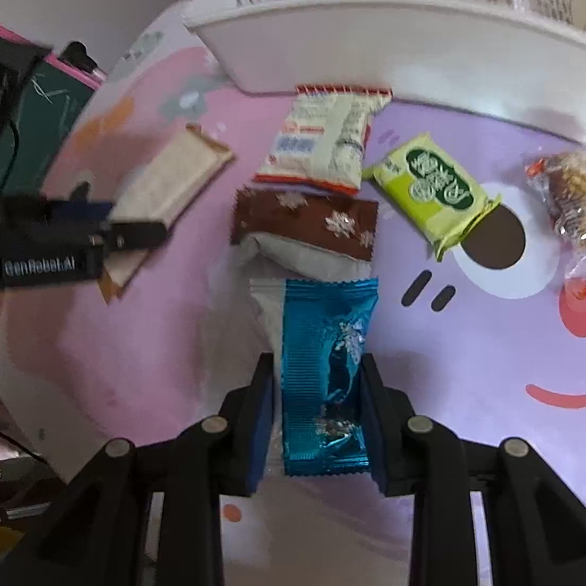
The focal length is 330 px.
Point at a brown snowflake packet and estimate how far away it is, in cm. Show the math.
Pixel: (321, 236)
Opposite edges: (233, 225), (373, 243)
Size in the image = sqrt((373 - 233)^2 + (243 - 225)^2) = 141 px
True size ≈ 8.3 cm
Depth = focal length * true size / size in the image = 330 * 8.3 / 141 = 19.4 cm
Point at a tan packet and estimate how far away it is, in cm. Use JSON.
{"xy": [191, 160], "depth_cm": 21.7}
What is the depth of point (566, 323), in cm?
13.9
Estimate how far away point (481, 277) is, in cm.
16.0
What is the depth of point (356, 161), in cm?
18.7
